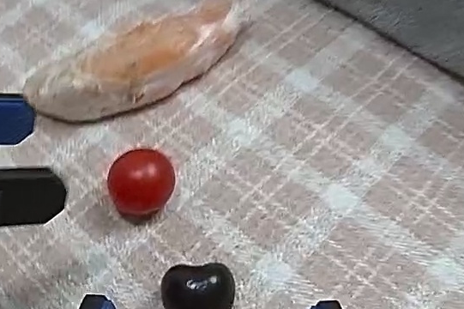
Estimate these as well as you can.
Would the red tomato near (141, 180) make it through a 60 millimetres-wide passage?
Yep
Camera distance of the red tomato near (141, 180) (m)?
Its depth is about 0.186 metres.
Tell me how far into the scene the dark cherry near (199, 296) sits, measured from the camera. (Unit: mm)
I'd estimate 164 millimetres.
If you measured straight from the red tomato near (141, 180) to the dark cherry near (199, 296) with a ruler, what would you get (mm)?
~47 millimetres
